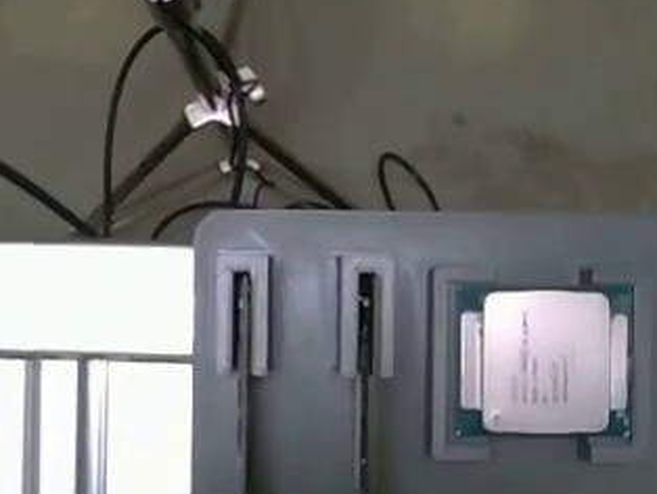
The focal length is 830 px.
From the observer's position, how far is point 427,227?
0.260 metres

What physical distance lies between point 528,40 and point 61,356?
103.5 cm

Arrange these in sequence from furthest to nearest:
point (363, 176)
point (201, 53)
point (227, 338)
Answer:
point (363, 176), point (201, 53), point (227, 338)

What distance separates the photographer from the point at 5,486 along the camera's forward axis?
0.851 feet

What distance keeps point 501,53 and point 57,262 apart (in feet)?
3.296

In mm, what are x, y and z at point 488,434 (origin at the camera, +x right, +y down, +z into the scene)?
(48, 56, 248)

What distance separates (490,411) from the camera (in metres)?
0.244

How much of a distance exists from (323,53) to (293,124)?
10.8 cm

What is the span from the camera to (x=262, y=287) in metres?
0.236

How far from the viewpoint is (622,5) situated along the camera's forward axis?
1190mm

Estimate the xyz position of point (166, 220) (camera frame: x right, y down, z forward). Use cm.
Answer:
(-21.4, -3.4, 107.8)

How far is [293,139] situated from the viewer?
3.755 ft

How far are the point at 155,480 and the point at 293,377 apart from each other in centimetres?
5.8

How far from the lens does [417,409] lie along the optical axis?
0.838 ft

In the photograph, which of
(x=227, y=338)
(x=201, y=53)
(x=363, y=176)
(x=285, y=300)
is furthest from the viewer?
(x=363, y=176)

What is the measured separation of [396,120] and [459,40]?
14.2 cm

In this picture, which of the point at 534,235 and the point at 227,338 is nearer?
the point at 227,338

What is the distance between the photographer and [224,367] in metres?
0.235

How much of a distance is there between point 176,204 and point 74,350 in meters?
0.841

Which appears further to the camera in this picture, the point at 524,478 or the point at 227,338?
the point at 524,478

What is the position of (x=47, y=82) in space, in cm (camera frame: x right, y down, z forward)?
(-39.4, -23.0, 114.0)

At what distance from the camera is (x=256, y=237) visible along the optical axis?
257 millimetres

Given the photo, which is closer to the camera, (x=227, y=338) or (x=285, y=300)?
(x=227, y=338)
